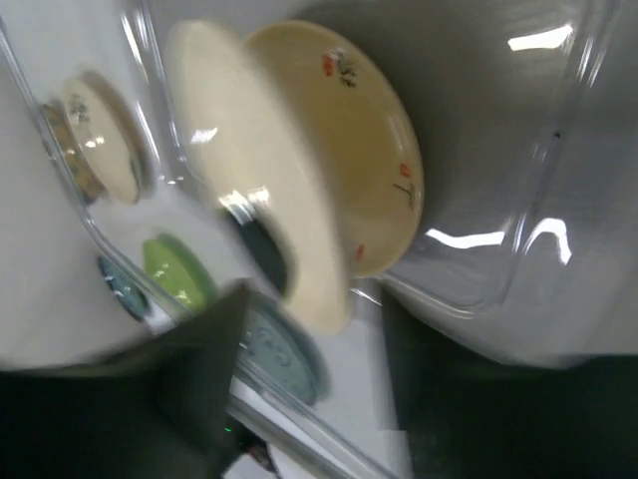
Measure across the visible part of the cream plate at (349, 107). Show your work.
Actual size ≈ 13.0 cm
Edge pixels: (297, 21), (407, 248)
Apparent size = √((407 - 297)² + (248 - 21)²) = 252 px
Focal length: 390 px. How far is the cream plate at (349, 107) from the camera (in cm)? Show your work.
Depth = focal length · actual size / apparent size = 390 · 13.0 / 252 = 20.1 cm
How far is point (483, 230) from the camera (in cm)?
20.0
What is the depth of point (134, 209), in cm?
52.7
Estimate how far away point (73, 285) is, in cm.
74.1
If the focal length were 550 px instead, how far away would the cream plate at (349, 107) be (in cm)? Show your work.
Depth = focal length · actual size / apparent size = 550 · 13.0 / 252 = 28.4 cm
